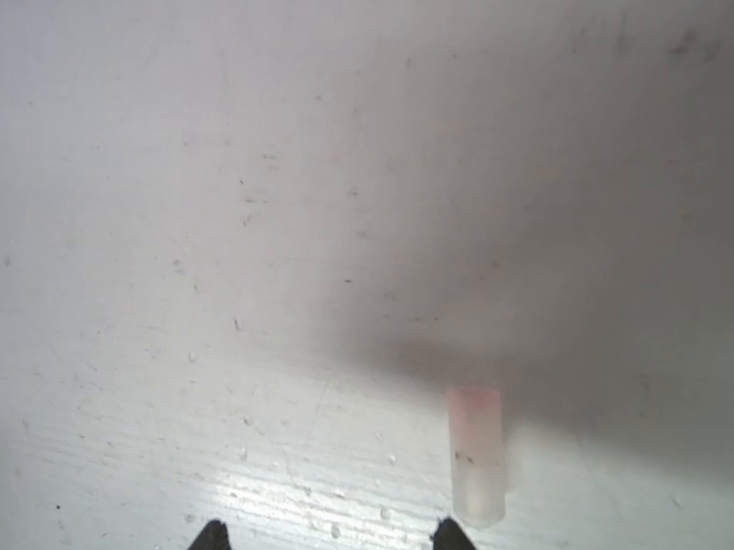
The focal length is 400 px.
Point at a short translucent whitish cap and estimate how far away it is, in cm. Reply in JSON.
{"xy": [474, 404], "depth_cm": 12.8}
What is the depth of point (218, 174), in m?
0.147
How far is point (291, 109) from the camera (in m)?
0.137
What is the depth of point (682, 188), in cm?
10.8
